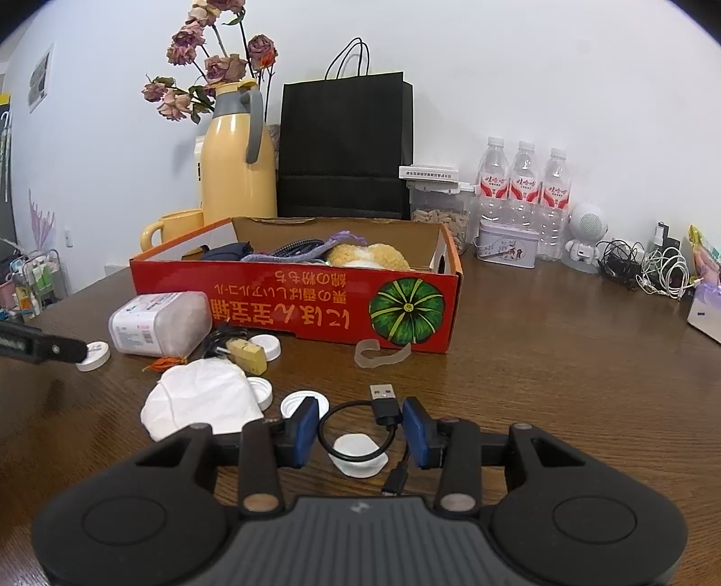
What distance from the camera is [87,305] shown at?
0.36 m

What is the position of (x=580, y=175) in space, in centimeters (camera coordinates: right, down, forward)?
(44.6, -30.3, 52.3)

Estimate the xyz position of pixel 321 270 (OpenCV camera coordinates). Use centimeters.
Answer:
(-3.0, -4.2, 25.7)

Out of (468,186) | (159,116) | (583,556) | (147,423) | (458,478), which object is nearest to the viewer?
(583,556)

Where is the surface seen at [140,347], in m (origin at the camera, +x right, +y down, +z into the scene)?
(-0.190, 0.020, 0.245)

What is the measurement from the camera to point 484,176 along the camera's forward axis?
56.0 cm

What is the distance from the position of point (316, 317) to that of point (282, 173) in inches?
18.30

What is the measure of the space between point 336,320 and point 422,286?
7.6 centimetres

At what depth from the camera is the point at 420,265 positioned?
472 mm

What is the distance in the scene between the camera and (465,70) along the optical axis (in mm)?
505

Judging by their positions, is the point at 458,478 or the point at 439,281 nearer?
the point at 458,478

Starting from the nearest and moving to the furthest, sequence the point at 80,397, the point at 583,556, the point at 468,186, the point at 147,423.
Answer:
the point at 583,556
the point at 147,423
the point at 80,397
the point at 468,186

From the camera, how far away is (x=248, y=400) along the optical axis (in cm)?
19.0

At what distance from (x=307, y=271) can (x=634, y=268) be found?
620 mm

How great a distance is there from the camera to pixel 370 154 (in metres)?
0.54

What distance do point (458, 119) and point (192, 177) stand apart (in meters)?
0.72

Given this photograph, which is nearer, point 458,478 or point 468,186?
point 458,478

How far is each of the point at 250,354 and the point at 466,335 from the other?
0.20 meters

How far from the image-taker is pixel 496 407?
0.22 m

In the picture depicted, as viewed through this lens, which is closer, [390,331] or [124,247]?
[390,331]

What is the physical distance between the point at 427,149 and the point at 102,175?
46.85 inches

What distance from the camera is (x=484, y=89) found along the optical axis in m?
0.51

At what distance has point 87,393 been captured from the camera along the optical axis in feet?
0.68
